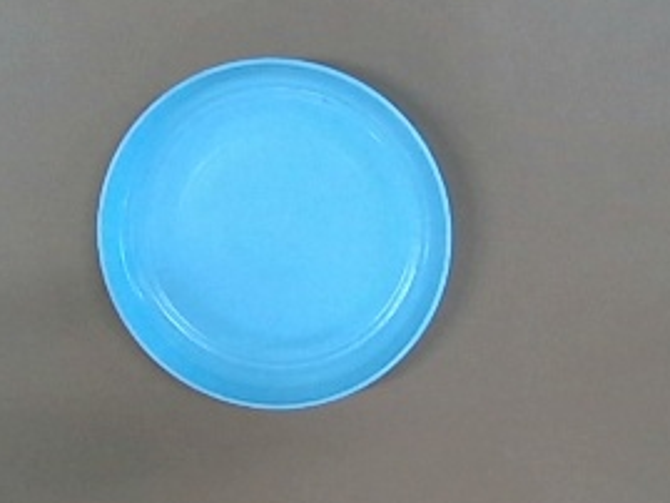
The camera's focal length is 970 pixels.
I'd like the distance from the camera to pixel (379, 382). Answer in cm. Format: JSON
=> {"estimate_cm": 57.4}
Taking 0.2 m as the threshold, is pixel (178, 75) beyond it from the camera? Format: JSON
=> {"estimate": true}
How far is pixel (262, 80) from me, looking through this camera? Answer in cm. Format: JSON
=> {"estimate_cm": 53.0}
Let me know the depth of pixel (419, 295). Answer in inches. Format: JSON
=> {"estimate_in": 21.3}
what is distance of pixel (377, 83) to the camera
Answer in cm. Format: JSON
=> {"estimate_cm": 53.7}
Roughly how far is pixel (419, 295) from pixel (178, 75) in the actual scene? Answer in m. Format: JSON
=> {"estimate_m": 0.183}
